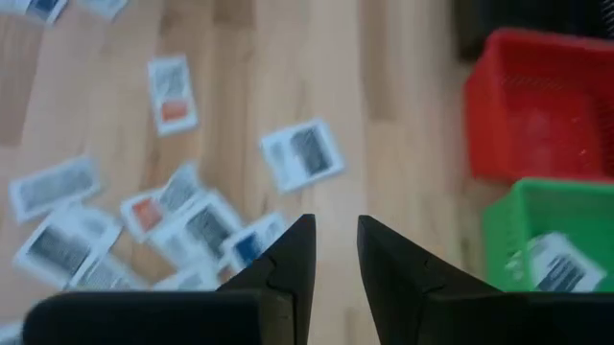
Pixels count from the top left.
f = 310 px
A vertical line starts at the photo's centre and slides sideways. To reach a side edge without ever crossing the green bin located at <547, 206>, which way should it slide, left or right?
left

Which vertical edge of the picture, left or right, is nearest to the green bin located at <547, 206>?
right

